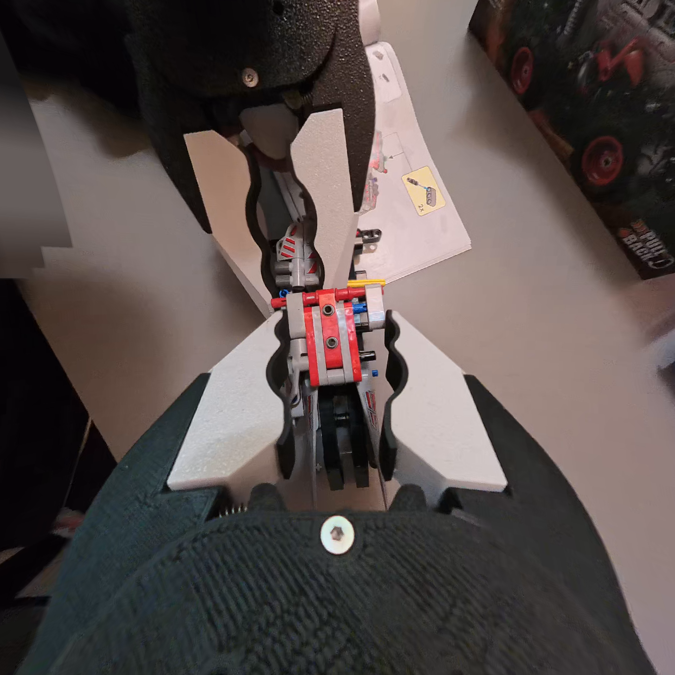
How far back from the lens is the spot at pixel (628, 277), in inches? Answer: The camera is 9.2in from the spot at pixel (628, 277).
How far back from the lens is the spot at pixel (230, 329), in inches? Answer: The camera is 8.9in from the spot at pixel (230, 329).
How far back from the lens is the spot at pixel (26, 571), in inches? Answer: The camera is 13.8in from the spot at pixel (26, 571).
